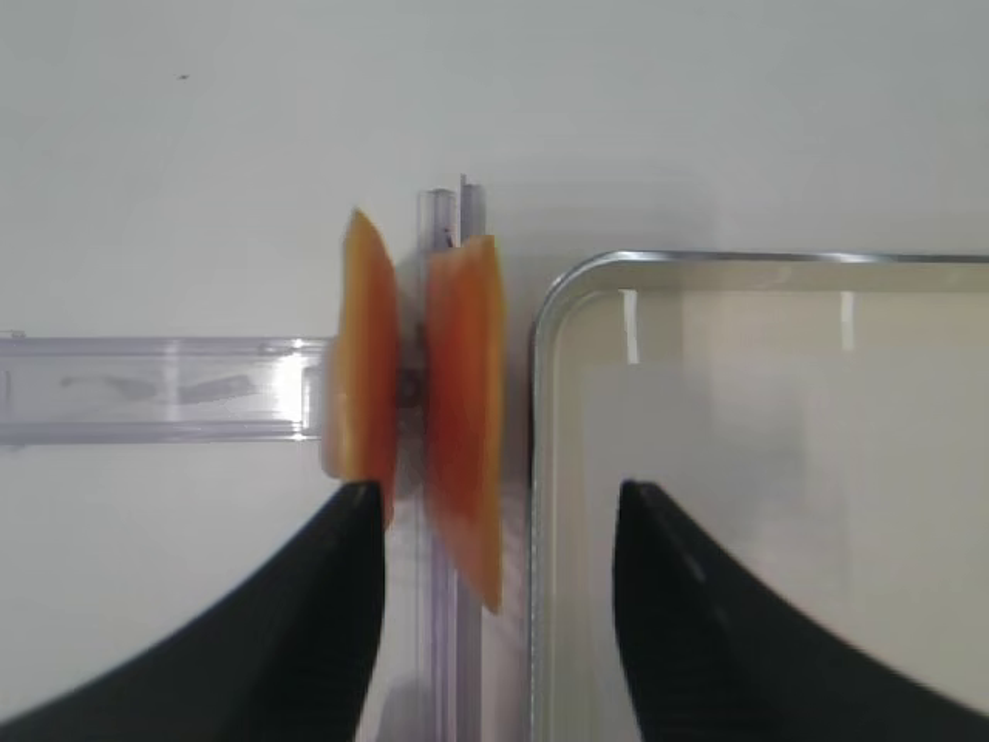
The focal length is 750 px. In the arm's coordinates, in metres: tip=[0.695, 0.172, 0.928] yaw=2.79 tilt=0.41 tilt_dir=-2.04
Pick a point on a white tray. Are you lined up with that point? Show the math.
White tray: pixel (740, 466)
Where the gripper would land: (489, 472)
Offset right in the picture ≈ 0.092 m
Offset up in the picture ≈ -0.012 m
Picture right, in the arm's axes = (cos(yaw), sin(yaw)) = (cos(2.79), sin(2.79)) = (-0.939, 0.344)
Picture up, in the arm's axes = (-sin(yaw), cos(yaw)) = (-0.344, -0.939)
Move = offset right × picture right + offset up × picture up = 0.092 × (-0.939, 0.344) + (-0.012) × (-0.344, -0.939) = (-0.082, 0.043) m
Target = tip + move = (0.695, 0.172) + (-0.082, 0.043) = (0.613, 0.215) m
Distance to move = √((-0.082)² + 0.043²) = 0.093 m
Lined up (within 0.02 m)? 0.093 ≥ 0.02, so no
